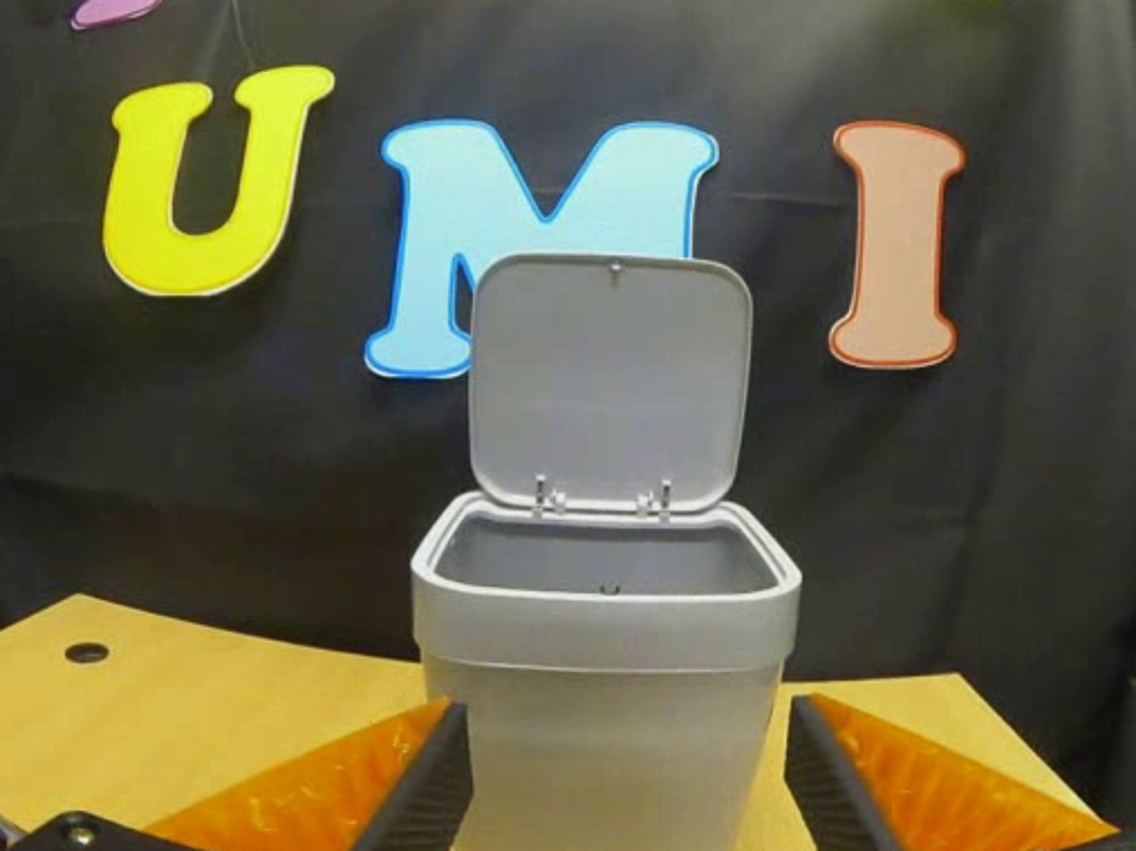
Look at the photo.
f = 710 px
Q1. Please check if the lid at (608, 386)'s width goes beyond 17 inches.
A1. No.

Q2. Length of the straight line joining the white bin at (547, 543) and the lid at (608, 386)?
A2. The distance is about 5.4 inches.

